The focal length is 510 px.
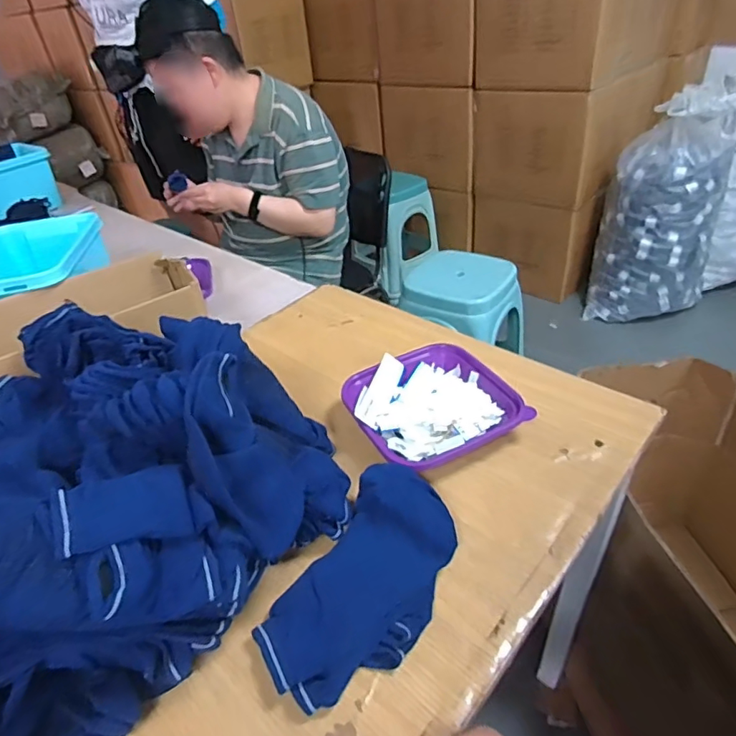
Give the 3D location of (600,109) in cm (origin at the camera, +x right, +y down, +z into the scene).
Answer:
(81.0, -90.0, 177.9)

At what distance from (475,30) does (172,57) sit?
118.3cm

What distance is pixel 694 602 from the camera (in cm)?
65.3

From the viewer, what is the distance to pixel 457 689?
40.4cm

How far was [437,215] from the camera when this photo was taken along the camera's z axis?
235.8 centimetres

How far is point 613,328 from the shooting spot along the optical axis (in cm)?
210.8

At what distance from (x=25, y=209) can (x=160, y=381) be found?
3.965 ft

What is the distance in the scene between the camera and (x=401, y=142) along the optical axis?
2.282m

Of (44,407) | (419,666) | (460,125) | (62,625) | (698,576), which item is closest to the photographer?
(62,625)

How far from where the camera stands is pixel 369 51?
2151 mm

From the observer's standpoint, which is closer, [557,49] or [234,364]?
[234,364]

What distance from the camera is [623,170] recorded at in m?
1.789

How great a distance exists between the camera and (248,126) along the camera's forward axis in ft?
4.398

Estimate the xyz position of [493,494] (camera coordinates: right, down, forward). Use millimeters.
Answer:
(136, 136, 551)

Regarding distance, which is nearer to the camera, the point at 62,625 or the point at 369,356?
the point at 62,625

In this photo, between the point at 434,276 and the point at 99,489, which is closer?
the point at 99,489

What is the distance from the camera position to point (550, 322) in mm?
2081

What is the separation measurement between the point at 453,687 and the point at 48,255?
0.987m

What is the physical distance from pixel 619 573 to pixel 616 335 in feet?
5.099

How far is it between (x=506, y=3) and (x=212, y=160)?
3.702 ft

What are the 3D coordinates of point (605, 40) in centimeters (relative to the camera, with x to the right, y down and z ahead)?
(75.4, -104.1, 162.1)

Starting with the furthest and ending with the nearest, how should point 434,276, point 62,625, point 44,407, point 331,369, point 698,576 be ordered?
point 434,276
point 698,576
point 331,369
point 44,407
point 62,625

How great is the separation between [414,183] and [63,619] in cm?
207.4
